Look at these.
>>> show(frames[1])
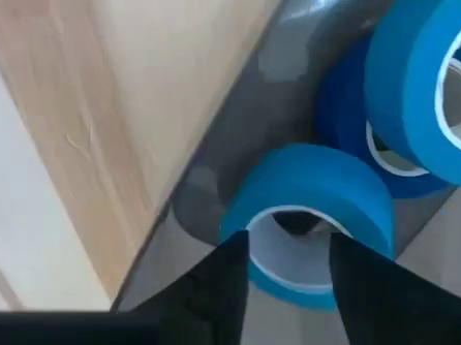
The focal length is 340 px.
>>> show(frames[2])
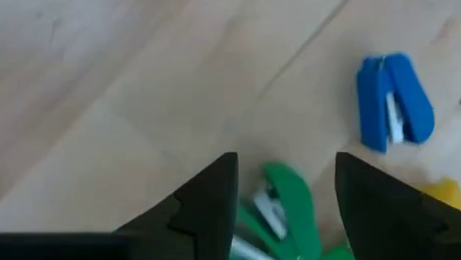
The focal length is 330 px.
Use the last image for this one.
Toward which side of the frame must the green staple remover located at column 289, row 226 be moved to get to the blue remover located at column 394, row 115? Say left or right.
Right.

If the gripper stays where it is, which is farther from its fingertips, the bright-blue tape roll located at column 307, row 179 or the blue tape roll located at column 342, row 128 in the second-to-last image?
The blue tape roll.

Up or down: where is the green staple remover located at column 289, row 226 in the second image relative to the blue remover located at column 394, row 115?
Down.

